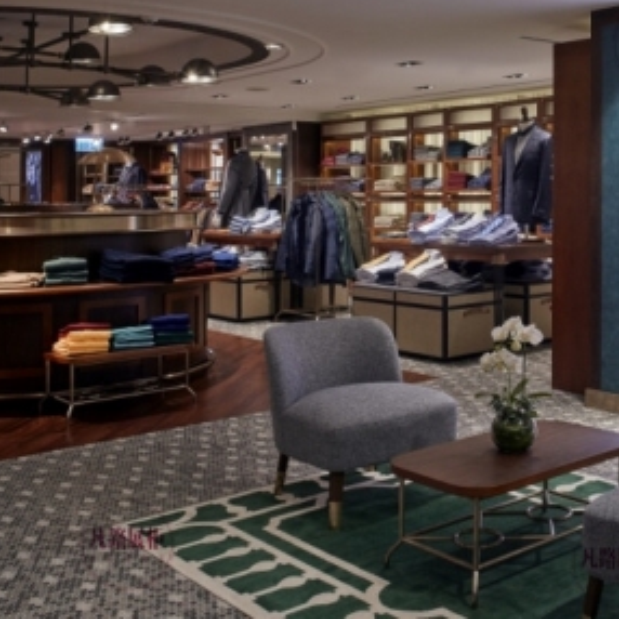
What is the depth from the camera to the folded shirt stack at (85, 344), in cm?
569.1
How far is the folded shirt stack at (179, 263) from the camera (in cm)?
661.9
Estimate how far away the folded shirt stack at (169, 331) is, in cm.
607.8
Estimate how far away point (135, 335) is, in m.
5.920
